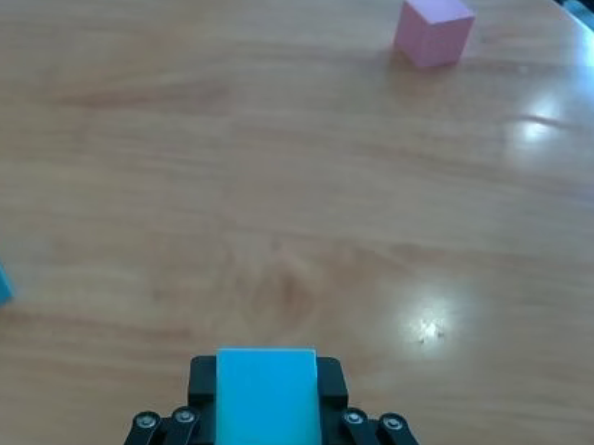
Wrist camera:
What's the camera depth reading for the held block near (266, 408)? Use cm. Round it.
=> 16
Estimate how far the held block near (266, 408) lies from point (137, 370) in the physical scene. Use cm. Round it.
=> 7
How far is point (137, 370) from where the picture was taken? Use cm. Round it.
=> 21
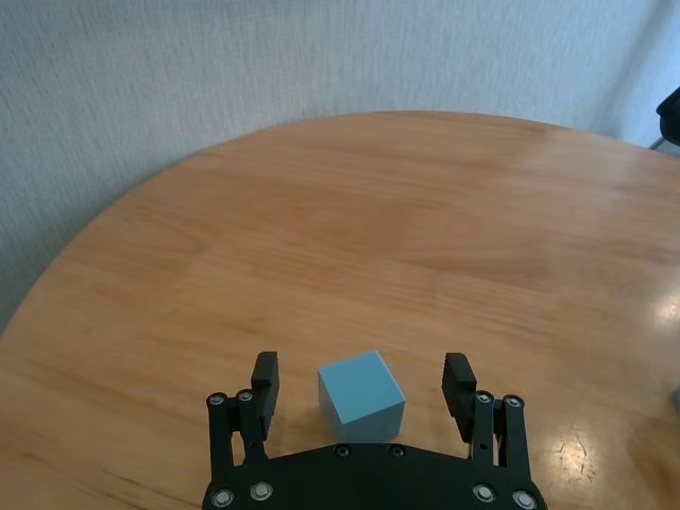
What's the camera depth reading for point (190, 443)? Use cm. Round it.
=> 19
Estimate how far the block near (361, 396) lies from point (103, 318) in the physical scene. Use cm. Round it.
=> 18
How far is the block near (361, 396) from where the picture was taken? Use cm. Round it.
=> 18
